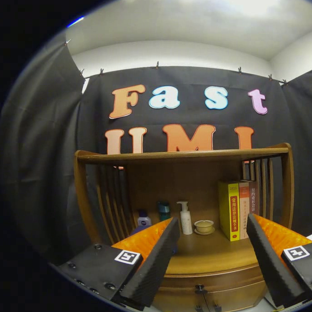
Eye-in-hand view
<question>The spot at pixel x=163, y=58: more than 0.8 m from the lens or not?</question>
<answer>yes</answer>
<question>The white pump bottle at pixel x=186, y=217: more than 1 m from the lens or not?</question>
<answer>no</answer>
<question>The saucer at pixel x=204, y=234: more than 1 m from the lens or not?</question>
<answer>no</answer>
<question>The spot at pixel x=186, y=249: more than 0.2 m from the lens or not?</question>
<answer>yes</answer>
<question>The spot at pixel x=202, y=62: more than 2.9 m from the lens or not?</question>
<answer>no</answer>
<question>The spot at pixel x=118, y=93: more than 0.5 m from the lens or not?</question>
<answer>yes</answer>
<question>Find the depth of the spot at pixel x=311, y=92. (Unit: metres) Roughly is fine. Leave out the unit.</question>
<answer>0.74</answer>
<question>What's the 3D distance the white pump bottle at pixel x=186, y=217 to the saucer at pixel x=204, y=234, in metres? Roughly is fine. Leave out the unit.</question>
<answer>0.12</answer>
